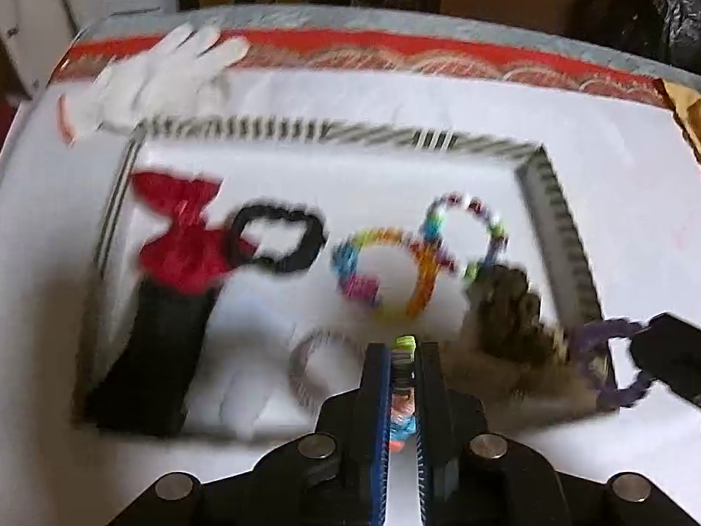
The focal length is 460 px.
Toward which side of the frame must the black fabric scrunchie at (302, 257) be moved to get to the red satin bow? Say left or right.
left
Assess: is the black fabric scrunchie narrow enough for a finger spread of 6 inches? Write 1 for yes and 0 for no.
1
